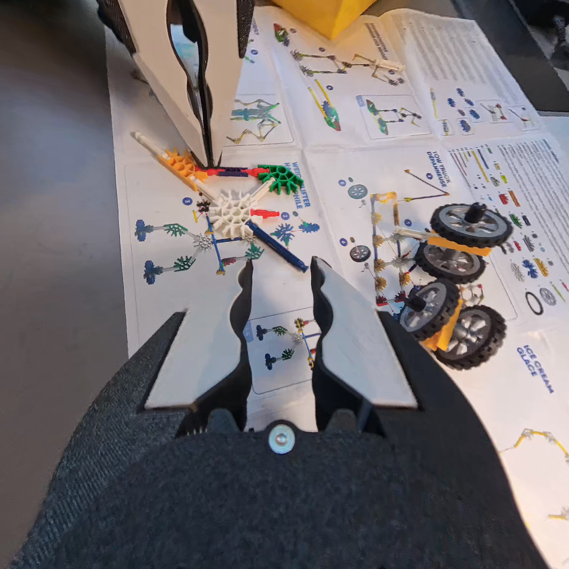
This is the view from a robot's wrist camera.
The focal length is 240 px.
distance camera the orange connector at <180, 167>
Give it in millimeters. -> 178 millimeters
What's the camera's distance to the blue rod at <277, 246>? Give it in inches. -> 6.7 inches
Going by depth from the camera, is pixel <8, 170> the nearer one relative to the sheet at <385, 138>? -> yes
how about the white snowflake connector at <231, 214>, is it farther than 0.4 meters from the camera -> no
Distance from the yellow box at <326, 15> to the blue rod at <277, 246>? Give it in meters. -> 0.249 meters
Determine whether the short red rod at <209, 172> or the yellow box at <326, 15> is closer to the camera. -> the short red rod
